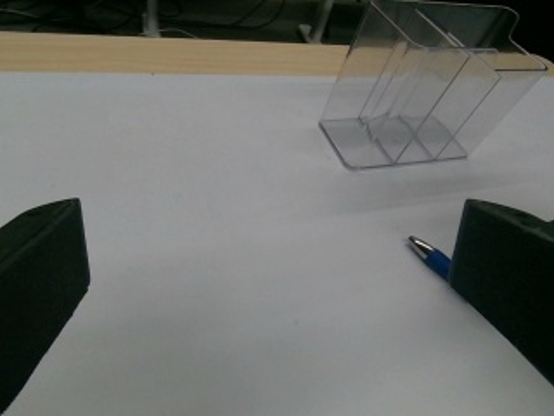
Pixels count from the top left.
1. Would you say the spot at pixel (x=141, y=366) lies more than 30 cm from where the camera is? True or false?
False.
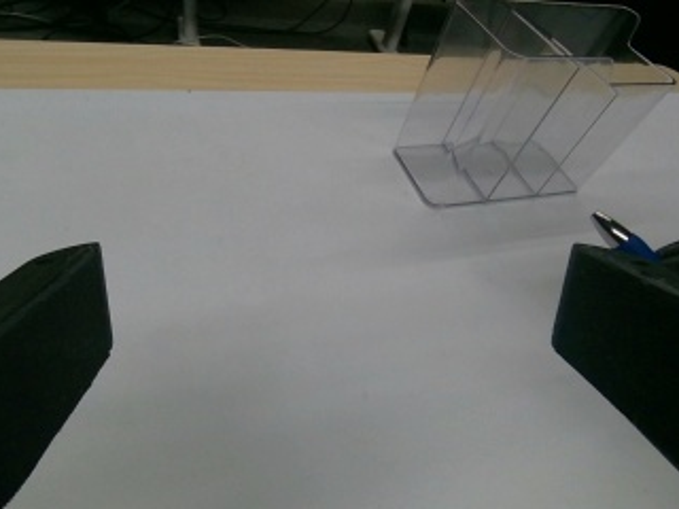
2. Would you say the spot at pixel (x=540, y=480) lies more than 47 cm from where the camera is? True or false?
False.
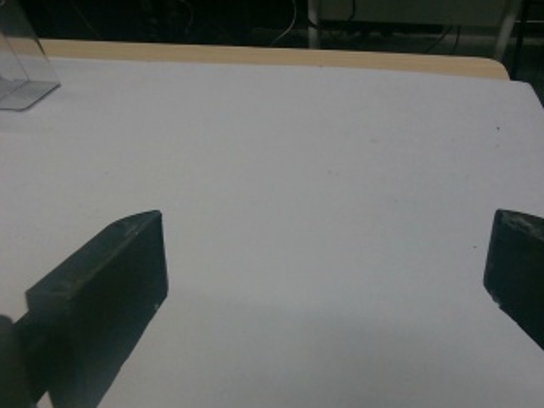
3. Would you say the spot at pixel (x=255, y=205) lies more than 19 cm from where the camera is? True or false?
True.
